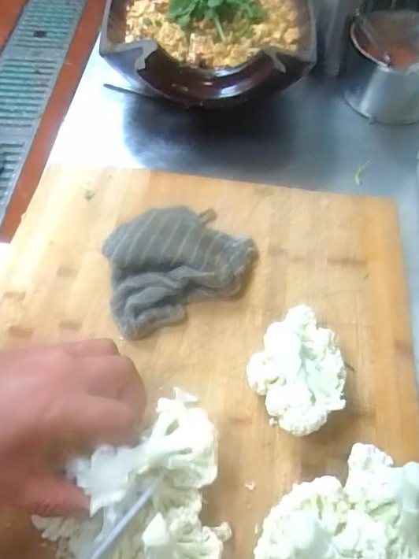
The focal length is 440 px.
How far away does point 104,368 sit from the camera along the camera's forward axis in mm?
289

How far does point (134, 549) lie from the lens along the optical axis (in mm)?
284

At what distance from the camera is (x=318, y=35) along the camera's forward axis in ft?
2.07

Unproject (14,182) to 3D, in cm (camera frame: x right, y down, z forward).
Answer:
(-65.4, -32.6, 148.0)

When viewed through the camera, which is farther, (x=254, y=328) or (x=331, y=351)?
(x=254, y=328)

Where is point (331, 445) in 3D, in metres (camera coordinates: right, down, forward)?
(0.098, 0.132, 0.352)

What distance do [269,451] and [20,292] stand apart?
0.27m

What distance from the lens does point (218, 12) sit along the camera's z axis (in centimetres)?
55.8

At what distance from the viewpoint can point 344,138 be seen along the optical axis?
643mm

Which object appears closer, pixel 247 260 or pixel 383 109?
pixel 247 260

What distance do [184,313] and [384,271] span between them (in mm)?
204

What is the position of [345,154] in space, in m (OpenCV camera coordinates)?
(0.198, -0.182, 0.645)

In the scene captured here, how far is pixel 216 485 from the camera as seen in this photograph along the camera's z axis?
1.101 feet

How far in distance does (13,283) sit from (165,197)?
177mm

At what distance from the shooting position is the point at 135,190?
1.562ft

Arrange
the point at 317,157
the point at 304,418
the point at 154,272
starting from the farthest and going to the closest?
the point at 317,157 > the point at 154,272 > the point at 304,418

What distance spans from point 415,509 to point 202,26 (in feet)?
1.85

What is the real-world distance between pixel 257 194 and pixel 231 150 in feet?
0.70

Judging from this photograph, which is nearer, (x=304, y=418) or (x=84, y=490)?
(x=84, y=490)

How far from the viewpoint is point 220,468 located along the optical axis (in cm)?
34.1

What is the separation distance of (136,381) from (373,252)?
0.925ft

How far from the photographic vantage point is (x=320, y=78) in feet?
2.21

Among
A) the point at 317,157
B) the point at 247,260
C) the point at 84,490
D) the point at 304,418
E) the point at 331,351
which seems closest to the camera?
the point at 84,490
